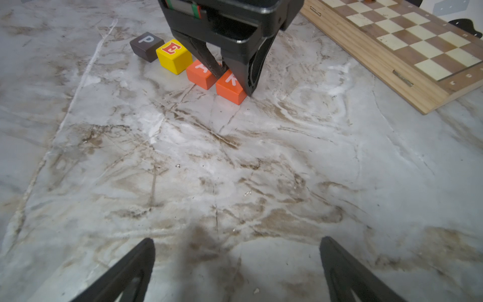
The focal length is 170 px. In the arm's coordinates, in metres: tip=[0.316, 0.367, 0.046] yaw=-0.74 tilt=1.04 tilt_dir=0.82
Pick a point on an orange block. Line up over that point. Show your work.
Orange block: at (229, 87)
Spot straight below the gripper: (238, 251)
Error right in the image ≈ -0.011 m
Error up in the image ≈ 0.139 m
Image right, in the arm's axes = (cos(yaw), sin(yaw)) = (cos(-0.74), sin(-0.74)) = (0.738, -0.674)
Image up, in the arm's axes = (-sin(yaw), cos(yaw)) = (0.674, 0.738)
Move = error right × image right + error up × image up = -0.011 × (0.738, -0.674) + 0.139 × (0.674, 0.738) = (0.086, 0.110) m
Target = tip + move = (0.316, 0.367) + (0.086, 0.110) = (0.402, 0.477) m
Distance to move = √(0.086² + 0.110²) = 0.140 m
Lined up before the move (within 0.02 m)? 0.140 ≥ 0.02, so no
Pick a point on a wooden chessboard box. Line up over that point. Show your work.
Wooden chessboard box: at (423, 55)
Spot straight below the gripper: (238, 251)
Error right in the image ≈ 0.202 m
Error up in the image ≈ 0.175 m
Image right, in the arm's axes = (cos(yaw), sin(yaw)) = (cos(-0.74), sin(-0.74)) = (0.738, -0.674)
Image up, in the arm's axes = (-sin(yaw), cos(yaw)) = (0.674, 0.738)
Move = error right × image right + error up × image up = 0.202 × (0.738, -0.674) + 0.175 × (0.674, 0.738) = (0.267, -0.007) m
Target = tip + move = (0.316, 0.367) + (0.267, -0.007) = (0.583, 0.360) m
Distance to move = √(0.267² + (-0.007)²) = 0.267 m
Lined up before the move (within 0.02 m)? 0.267 ≥ 0.02, so no
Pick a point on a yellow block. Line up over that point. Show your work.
Yellow block: at (175, 57)
Spot straight below the gripper: (238, 251)
Error right in the image ≈ -0.073 m
Error up in the image ≈ 0.177 m
Image right, in the arm's axes = (cos(yaw), sin(yaw)) = (cos(-0.74), sin(-0.74)) = (0.738, -0.674)
Image up, in the arm's axes = (-sin(yaw), cos(yaw)) = (0.674, 0.738)
Move = error right × image right + error up × image up = -0.073 × (0.738, -0.674) + 0.177 × (0.674, 0.738) = (0.065, 0.180) m
Target = tip + move = (0.316, 0.367) + (0.065, 0.180) = (0.381, 0.547) m
Distance to move = √(0.065² + 0.180²) = 0.191 m
Lined up before the move (within 0.02 m)? 0.191 ≥ 0.02, so no
